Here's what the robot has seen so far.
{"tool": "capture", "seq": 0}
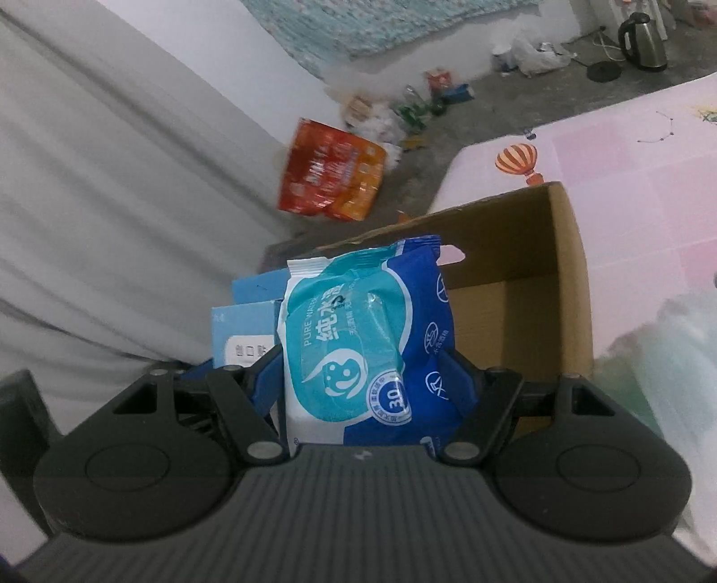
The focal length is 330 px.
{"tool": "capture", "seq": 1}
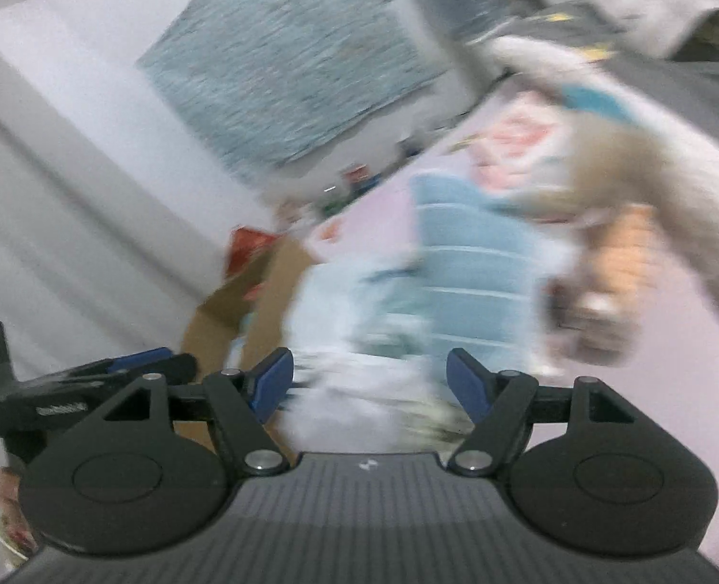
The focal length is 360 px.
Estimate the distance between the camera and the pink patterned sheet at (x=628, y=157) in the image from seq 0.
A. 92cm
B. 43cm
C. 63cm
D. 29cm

D.

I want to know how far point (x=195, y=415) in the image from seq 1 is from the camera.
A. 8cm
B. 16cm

A.

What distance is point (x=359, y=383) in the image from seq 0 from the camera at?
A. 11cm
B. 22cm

A.

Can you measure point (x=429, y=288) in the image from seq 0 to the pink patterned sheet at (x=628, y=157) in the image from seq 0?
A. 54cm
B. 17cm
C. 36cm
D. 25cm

C.

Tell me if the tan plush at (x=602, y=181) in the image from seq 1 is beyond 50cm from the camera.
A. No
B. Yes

A.

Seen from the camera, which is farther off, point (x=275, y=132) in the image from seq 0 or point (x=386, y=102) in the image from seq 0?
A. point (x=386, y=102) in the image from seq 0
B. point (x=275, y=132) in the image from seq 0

A.

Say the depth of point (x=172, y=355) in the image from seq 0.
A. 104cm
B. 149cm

A.

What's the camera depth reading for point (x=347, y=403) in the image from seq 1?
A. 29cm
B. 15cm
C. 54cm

A.

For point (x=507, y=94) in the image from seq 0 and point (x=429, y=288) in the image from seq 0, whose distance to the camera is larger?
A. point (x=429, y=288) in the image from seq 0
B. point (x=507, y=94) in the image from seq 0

B.

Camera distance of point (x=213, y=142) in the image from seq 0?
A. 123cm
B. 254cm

A.

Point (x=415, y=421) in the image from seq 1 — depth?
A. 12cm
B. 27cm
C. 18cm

B.

